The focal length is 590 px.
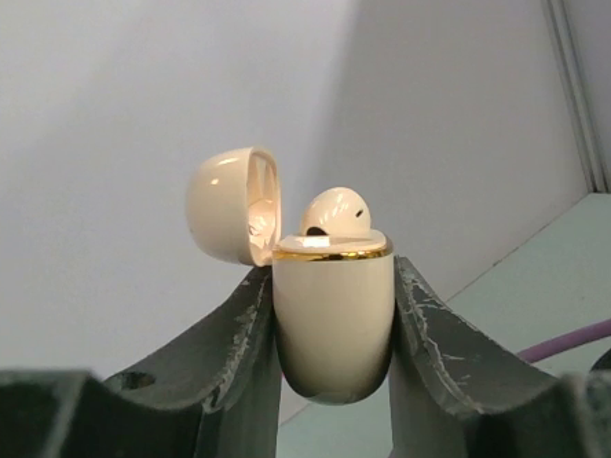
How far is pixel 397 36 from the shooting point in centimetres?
81.9

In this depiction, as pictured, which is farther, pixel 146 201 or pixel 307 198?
pixel 307 198

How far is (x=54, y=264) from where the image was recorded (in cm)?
63.7

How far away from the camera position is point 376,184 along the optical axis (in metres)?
0.82

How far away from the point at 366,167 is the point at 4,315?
465mm

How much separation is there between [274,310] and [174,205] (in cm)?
59.7

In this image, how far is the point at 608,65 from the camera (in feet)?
3.10

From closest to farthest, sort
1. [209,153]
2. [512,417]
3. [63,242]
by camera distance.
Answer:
1. [512,417]
2. [63,242]
3. [209,153]

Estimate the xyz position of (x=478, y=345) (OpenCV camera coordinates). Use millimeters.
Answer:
(26, 18, 89)

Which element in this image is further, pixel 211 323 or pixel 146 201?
pixel 146 201

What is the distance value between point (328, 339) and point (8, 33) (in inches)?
23.86

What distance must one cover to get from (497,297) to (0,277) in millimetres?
621

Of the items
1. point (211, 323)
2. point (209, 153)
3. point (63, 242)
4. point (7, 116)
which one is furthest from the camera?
point (209, 153)

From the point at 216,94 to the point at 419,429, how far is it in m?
0.66

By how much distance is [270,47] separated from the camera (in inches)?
28.62

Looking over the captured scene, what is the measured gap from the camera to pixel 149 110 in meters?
0.67

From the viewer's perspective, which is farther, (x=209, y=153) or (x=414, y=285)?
(x=209, y=153)

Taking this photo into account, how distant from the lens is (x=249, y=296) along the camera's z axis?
0.381 ft

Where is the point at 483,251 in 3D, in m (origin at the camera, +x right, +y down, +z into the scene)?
(0.287, 0.035, 0.936)

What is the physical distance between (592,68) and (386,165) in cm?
44.6

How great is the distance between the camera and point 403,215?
2.794 feet

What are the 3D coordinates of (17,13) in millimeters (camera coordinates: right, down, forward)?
(-284, -214, 591)

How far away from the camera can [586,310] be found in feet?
2.40
